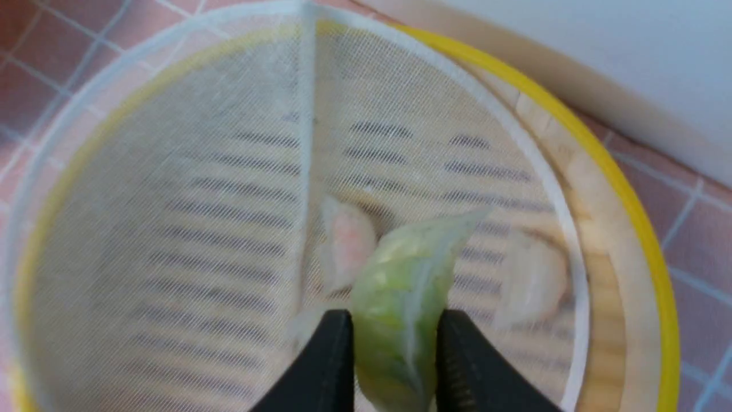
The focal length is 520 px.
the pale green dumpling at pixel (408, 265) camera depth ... 124 millimeters
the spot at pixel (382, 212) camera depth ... 233 millimeters
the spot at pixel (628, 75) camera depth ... 223 millimeters
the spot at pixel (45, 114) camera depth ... 313 millimeters
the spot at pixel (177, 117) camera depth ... 224 millimeters
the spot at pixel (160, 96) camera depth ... 221 millimeters
